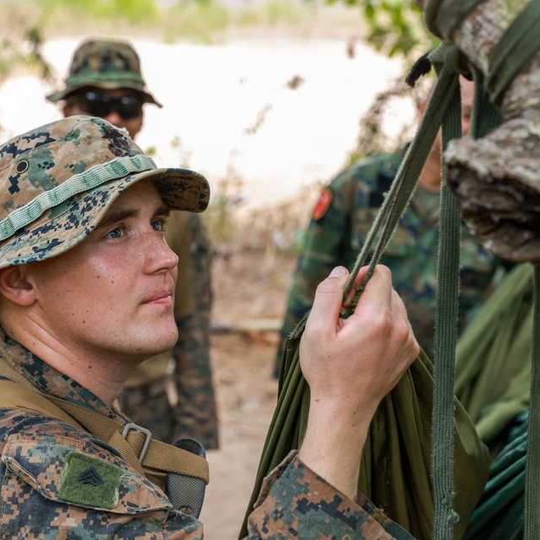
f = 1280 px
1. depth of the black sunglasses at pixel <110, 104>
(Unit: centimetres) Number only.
274.7
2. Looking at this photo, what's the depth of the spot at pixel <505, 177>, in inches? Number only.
55.0
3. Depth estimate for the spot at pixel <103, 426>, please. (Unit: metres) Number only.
1.770
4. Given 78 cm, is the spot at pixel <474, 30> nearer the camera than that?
No
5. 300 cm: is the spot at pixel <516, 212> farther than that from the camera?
No
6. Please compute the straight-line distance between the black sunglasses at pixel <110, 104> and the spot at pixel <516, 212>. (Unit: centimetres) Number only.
151.1
